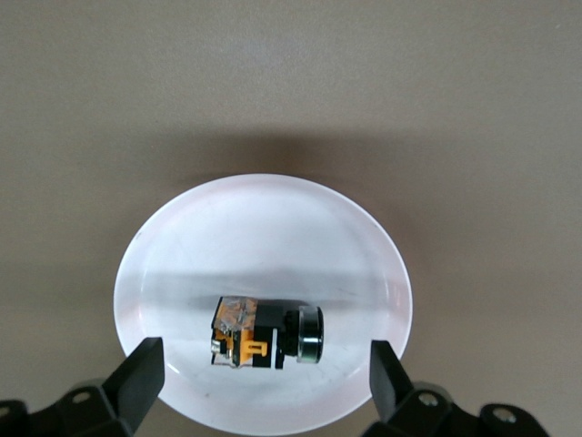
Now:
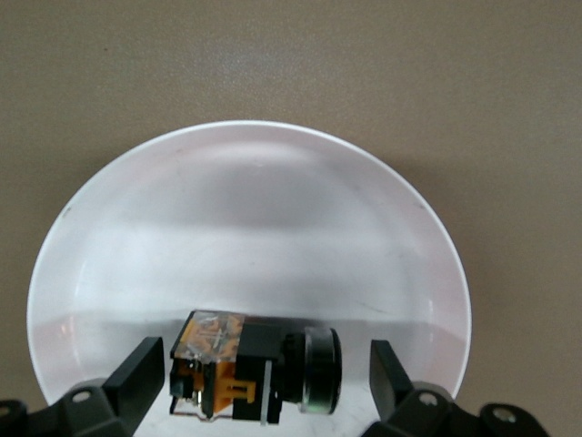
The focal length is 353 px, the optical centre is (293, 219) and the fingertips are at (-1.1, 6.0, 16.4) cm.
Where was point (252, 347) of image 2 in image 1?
[264, 320]
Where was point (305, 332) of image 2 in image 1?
[299, 309]
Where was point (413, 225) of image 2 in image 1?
[373, 237]
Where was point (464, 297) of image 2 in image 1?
[407, 289]
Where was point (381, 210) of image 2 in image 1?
[351, 226]
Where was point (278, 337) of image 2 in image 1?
[281, 313]
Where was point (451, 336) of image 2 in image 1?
[400, 313]
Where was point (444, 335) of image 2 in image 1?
[396, 312]
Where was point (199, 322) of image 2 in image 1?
[227, 304]
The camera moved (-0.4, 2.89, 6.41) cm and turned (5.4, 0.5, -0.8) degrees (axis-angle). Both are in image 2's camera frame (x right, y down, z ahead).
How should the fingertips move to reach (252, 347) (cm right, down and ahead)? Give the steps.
Same point in image 1: (264, 320)
Lens distortion: small, but the shift is too small to rely on once the turn is undone
Depth ~ 13.7 cm
Right of the camera = (x - centre x) * depth / focal length = (252 - 293) * 13.7 / 353 = -1.6 cm
Down from the camera = (y - centre y) * depth / focal length = (347 - 219) * 13.7 / 353 = 5.0 cm
Offset = (right, down, depth) - fingertips = (-1.6, 5.0, 13.7) - (-1.1, 6.0, 16.4) = (-0.5, -1.0, -2.7) cm
Would closing now pinch that exact spot? maybe
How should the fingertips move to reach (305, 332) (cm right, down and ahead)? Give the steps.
Same point in image 1: (299, 309)
Lens distortion: small, but the shift is too small to rely on once the turn is undone
Depth ~ 15.2 cm
Right of the camera = (x - centre x) * depth / focal length = (305 - 293) * 15.2 / 353 = 0.5 cm
Down from the camera = (y - centre y) * depth / focal length = (332 - 219) * 15.2 / 353 = 4.9 cm
Offset = (right, down, depth) - fingertips = (0.5, 4.9, 15.2) - (-1.1, 6.0, 16.4) = (1.6, -1.1, -1.2) cm
Would closing now pinch that exact spot? maybe
